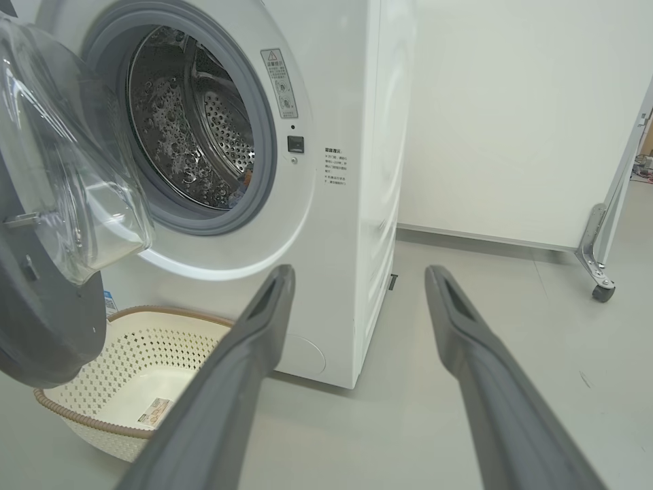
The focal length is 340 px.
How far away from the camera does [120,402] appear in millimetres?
618

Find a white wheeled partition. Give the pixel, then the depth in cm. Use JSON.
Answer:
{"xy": [510, 122], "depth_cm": 92.2}

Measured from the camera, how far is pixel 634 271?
1.034 m

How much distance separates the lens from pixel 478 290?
0.946 metres

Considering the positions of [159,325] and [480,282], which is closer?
[159,325]

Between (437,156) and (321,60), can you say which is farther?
(437,156)

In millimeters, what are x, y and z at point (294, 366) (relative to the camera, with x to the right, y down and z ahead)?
(-64, 238, 636)

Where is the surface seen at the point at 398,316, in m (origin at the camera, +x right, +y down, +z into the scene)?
(0.191, 0.189, 0.853)

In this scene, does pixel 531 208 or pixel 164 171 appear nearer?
pixel 164 171

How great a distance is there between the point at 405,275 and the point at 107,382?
800 mm

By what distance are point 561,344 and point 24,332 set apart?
962 mm

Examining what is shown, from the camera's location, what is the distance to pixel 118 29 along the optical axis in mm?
477

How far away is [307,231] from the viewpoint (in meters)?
0.490

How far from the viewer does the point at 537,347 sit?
2.442 ft

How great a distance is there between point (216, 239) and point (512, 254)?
40.20 inches

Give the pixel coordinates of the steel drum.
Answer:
(197, 136)

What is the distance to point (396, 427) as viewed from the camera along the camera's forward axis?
57.6cm

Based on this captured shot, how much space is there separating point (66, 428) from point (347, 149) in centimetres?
68.7

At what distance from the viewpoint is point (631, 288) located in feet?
3.114
